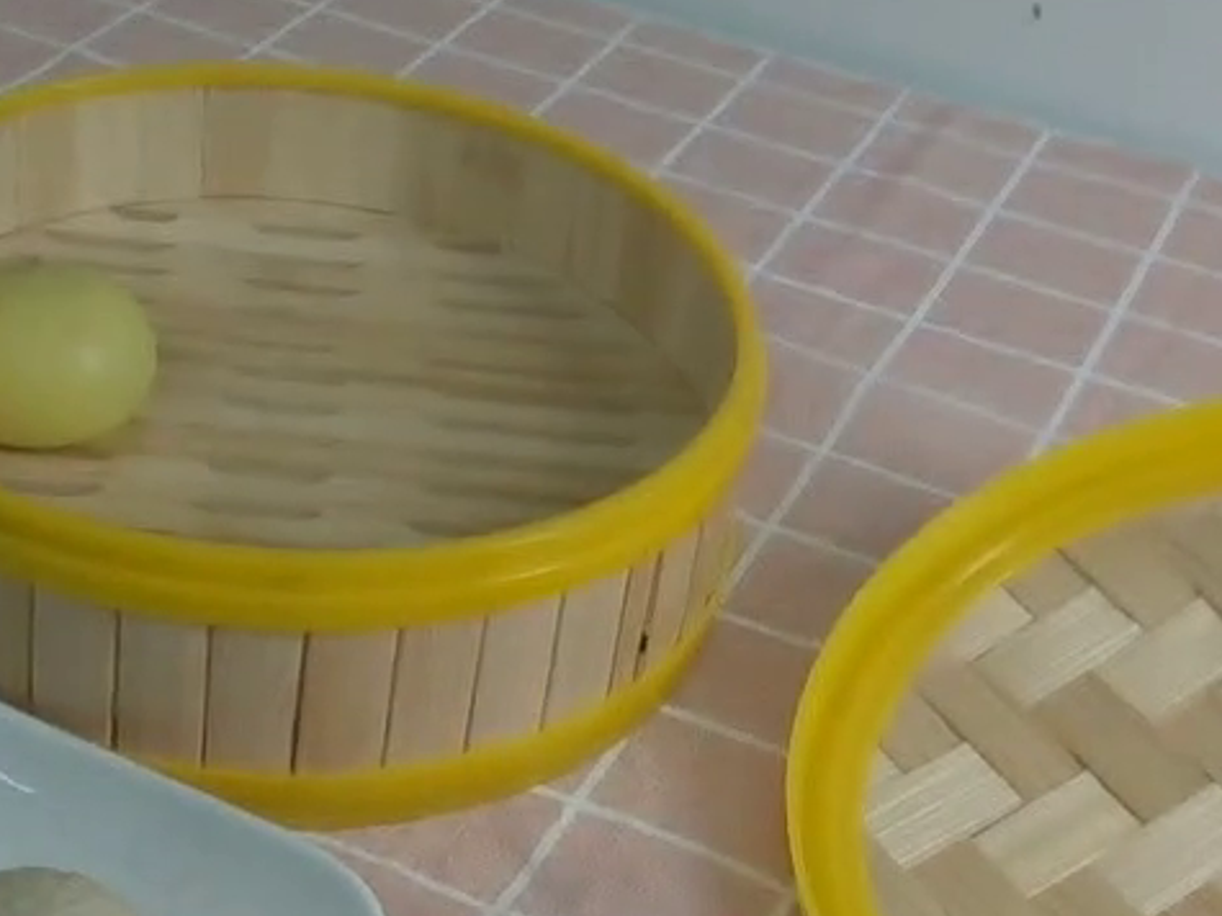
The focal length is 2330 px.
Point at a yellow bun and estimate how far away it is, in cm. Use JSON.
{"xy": [37, 343], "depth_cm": 52.1}
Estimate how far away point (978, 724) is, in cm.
49.7
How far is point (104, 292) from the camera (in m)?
0.535
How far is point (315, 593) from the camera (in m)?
0.449
